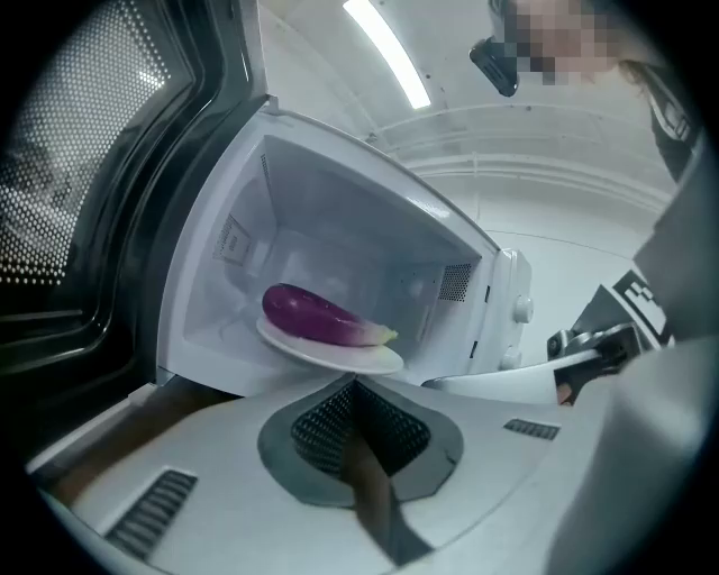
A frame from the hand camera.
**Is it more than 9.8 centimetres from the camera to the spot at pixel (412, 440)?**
No

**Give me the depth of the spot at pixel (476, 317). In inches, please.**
7.8 inches

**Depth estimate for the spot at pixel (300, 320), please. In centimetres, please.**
14.0 centimetres

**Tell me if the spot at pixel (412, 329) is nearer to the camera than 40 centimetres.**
Yes

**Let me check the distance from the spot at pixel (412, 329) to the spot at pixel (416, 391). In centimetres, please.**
21.0 centimetres

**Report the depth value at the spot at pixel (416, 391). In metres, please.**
0.077 metres

